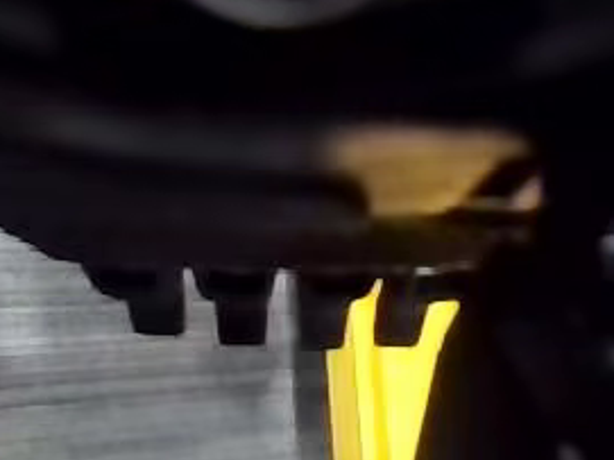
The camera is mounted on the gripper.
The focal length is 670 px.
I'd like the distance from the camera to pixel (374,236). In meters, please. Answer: The camera is 0.070 meters from pixel (374,236).
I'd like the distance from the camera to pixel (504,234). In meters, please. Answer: The camera is 0.068 meters from pixel (504,234).
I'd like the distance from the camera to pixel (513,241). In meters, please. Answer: The camera is 0.066 meters from pixel (513,241).
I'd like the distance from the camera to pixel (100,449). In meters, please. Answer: The camera is 0.586 meters from pixel (100,449).
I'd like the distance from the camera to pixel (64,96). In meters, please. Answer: The camera is 0.054 meters from pixel (64,96).
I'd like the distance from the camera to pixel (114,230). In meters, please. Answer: The camera is 0.069 meters from pixel (114,230).
